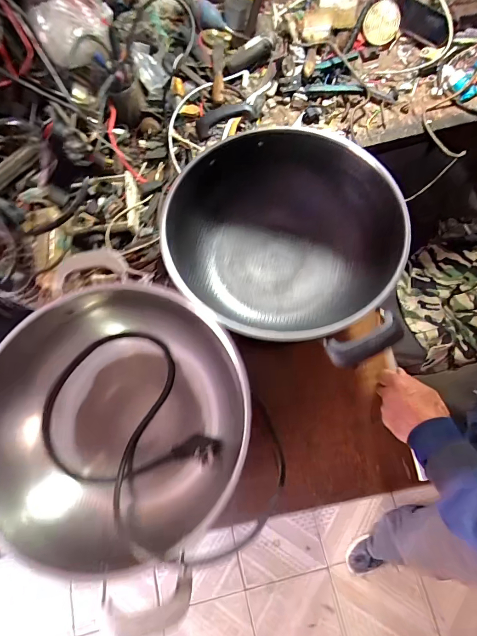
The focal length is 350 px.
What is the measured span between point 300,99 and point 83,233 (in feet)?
1.92

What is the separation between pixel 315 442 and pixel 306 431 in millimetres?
24

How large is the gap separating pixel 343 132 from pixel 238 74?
11.96 inches

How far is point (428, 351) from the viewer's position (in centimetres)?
100.8

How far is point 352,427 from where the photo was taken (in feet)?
2.01

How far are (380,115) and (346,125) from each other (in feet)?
0.27

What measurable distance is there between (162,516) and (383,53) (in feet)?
3.65

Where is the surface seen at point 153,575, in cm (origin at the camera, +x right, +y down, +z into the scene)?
(-8.7, 26.2, 35.4)

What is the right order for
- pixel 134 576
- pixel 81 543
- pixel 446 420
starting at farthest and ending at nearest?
1. pixel 446 420
2. pixel 81 543
3. pixel 134 576

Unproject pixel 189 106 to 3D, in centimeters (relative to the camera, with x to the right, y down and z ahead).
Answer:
(-11.6, -49.9, 82.1)

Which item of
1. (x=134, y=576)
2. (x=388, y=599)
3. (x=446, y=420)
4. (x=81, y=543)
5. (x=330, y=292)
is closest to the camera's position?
(x=134, y=576)

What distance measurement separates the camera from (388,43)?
883 millimetres

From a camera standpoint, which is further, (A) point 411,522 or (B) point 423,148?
(B) point 423,148

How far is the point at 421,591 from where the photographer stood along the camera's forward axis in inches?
49.21

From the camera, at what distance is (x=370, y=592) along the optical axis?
123.7 centimetres

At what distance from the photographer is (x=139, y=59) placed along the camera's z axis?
759 millimetres

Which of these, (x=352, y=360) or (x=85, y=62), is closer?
(x=352, y=360)

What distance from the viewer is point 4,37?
61.7cm

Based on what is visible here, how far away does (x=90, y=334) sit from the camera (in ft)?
1.68

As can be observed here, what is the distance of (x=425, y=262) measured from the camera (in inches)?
43.64

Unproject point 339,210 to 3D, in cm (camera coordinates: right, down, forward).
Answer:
(18.0, -19.1, 61.9)

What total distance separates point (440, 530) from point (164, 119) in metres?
1.20

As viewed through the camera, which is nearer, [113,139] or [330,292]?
[330,292]
